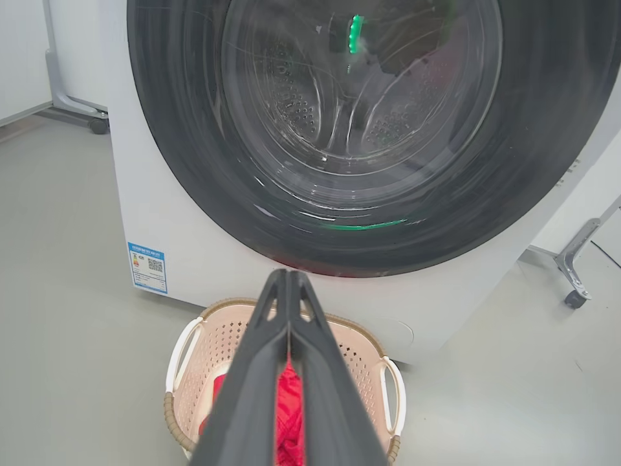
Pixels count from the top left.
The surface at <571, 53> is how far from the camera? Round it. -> 30 cm
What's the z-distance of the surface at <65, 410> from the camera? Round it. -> 37 cm
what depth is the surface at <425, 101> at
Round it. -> 38 cm
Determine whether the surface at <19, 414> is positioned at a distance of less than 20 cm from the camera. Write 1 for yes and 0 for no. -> 0
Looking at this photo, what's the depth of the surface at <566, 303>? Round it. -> 91 cm
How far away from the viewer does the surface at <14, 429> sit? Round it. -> 33 cm
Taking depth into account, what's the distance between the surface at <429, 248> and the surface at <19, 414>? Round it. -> 55 cm
